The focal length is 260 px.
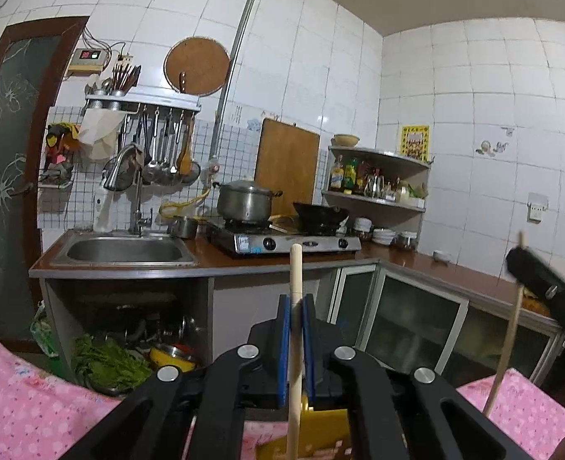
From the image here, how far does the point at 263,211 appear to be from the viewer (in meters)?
1.113

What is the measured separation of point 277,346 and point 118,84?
4.396 ft

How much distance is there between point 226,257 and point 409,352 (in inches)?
41.26

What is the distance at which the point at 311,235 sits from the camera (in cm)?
117.1

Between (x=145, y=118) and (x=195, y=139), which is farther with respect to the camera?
(x=195, y=139)

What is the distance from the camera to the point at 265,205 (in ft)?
3.654

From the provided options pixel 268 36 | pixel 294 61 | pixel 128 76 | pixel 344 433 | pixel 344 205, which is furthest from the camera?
pixel 344 205

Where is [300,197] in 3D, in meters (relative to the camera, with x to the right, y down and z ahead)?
(0.116, -0.211, 1.639)

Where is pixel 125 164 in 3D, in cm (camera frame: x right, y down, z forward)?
(-67.4, -28.2, 93.2)

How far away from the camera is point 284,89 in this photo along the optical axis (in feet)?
4.760

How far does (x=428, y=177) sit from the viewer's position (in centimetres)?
161.5

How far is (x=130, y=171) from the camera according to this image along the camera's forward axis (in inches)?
39.04

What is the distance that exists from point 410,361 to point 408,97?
1920 millimetres

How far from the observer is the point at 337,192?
67.68 inches

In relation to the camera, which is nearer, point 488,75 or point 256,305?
point 256,305

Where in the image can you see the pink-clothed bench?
(25, 416)

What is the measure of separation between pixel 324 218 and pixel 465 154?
112.0 centimetres

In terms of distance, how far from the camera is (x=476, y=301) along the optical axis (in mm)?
842
